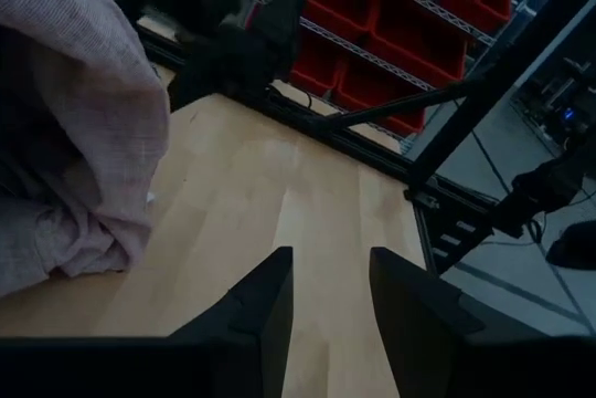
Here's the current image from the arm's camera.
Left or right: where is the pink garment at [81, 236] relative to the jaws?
left

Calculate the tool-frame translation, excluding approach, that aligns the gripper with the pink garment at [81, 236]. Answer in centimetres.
16.6 cm left, then 5.3 cm down

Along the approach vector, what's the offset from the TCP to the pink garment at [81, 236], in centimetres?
13.1 cm

